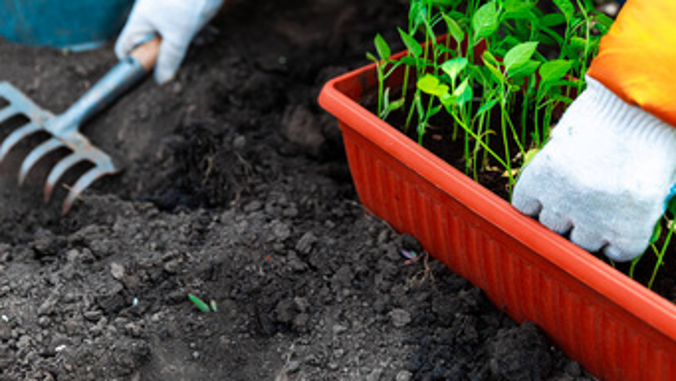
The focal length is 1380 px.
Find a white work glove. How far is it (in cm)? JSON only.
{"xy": [603, 173], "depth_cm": 85.4}
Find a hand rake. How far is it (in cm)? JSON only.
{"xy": [84, 104], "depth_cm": 121.6}
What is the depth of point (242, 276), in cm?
101.5
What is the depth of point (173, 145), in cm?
116.9
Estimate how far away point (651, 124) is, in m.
0.844
